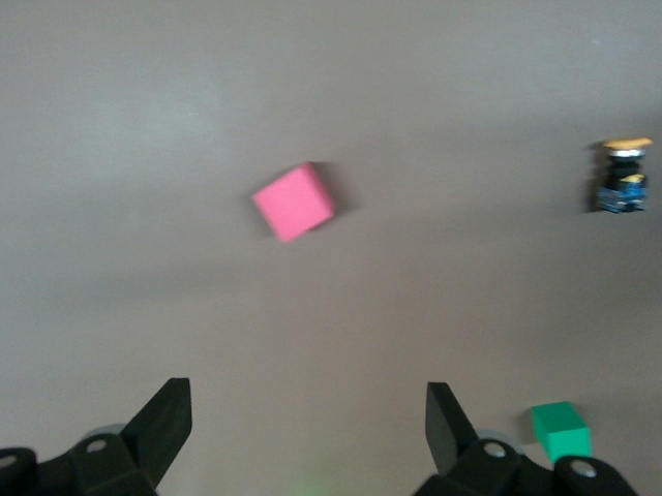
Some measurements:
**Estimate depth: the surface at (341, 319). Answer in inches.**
About 20.4 inches from the camera.

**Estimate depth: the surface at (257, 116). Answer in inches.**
About 17.5 inches from the camera.

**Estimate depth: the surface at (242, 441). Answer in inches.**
About 23.1 inches from the camera.

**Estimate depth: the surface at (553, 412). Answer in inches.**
About 20.8 inches from the camera.

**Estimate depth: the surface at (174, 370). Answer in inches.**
About 21.8 inches from the camera.

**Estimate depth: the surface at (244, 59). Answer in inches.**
About 16.8 inches from the camera.

